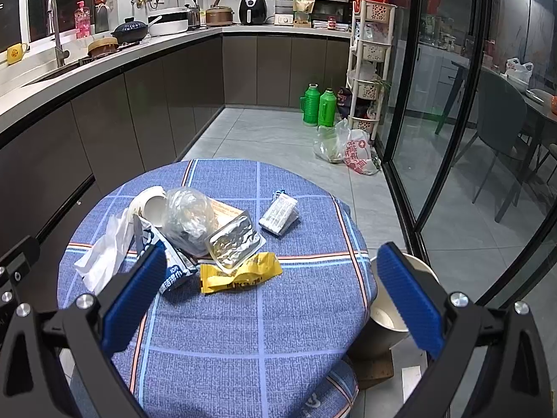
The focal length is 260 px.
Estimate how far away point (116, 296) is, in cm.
7.0
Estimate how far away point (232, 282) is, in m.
0.34
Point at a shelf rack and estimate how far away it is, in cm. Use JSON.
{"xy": [371, 12], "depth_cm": 138.5}
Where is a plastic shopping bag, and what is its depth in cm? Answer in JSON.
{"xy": [357, 155], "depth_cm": 163.1}
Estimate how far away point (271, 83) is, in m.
2.32
